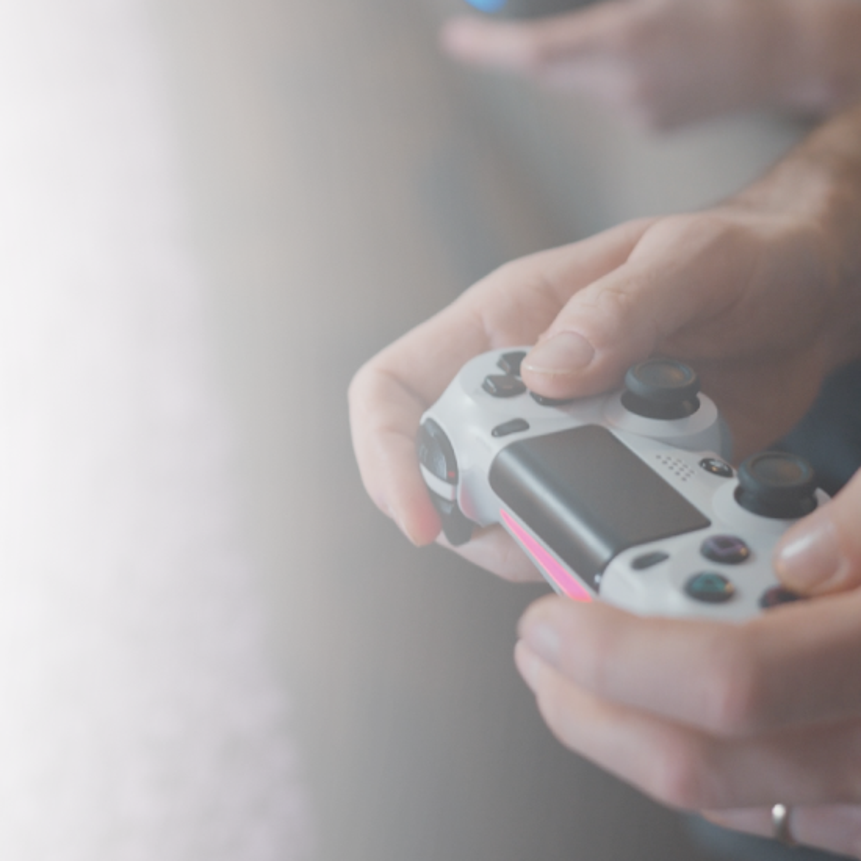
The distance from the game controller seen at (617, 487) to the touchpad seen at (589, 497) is 1.0 centimeters.
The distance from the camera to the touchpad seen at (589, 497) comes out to 43.3 centimeters.
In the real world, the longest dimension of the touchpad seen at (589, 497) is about 6.6 centimeters.
